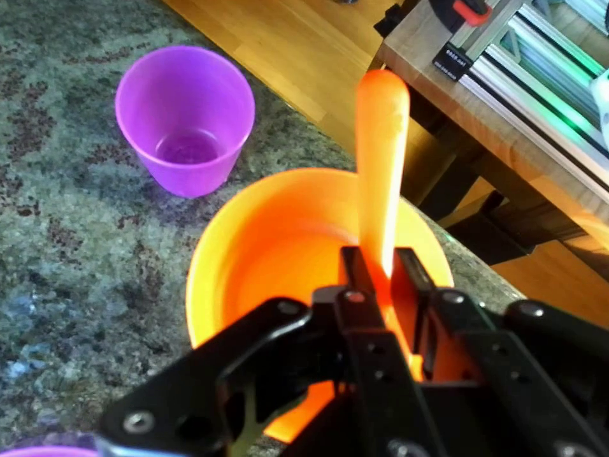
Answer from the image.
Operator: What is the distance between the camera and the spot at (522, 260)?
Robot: 141.7 centimetres, roughly.
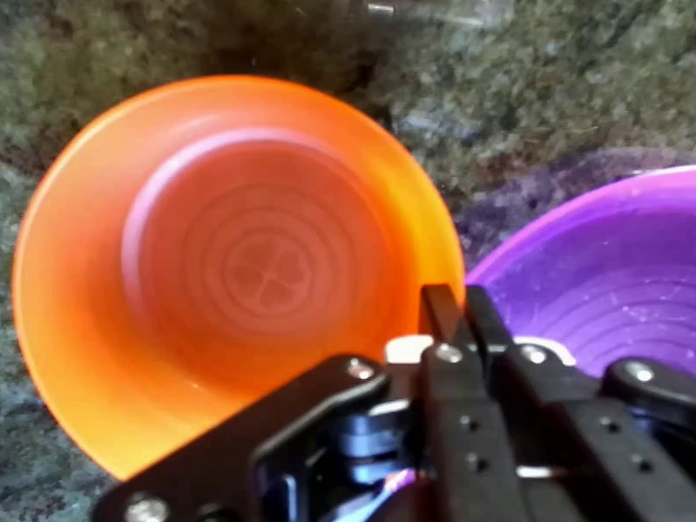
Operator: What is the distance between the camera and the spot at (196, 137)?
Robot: 17.6 centimetres, roughly.
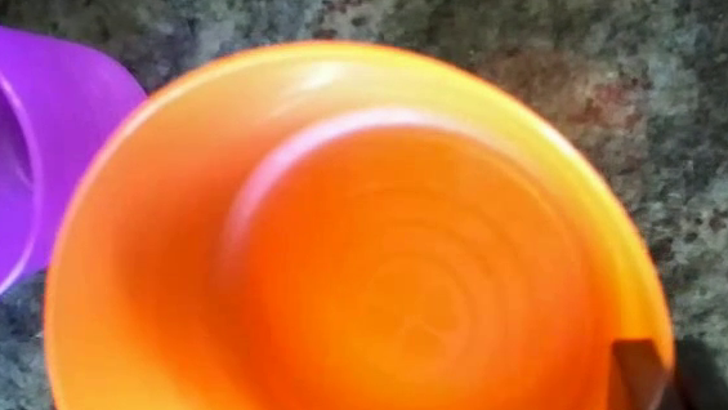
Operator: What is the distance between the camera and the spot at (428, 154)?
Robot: 19.8 centimetres, roughly.
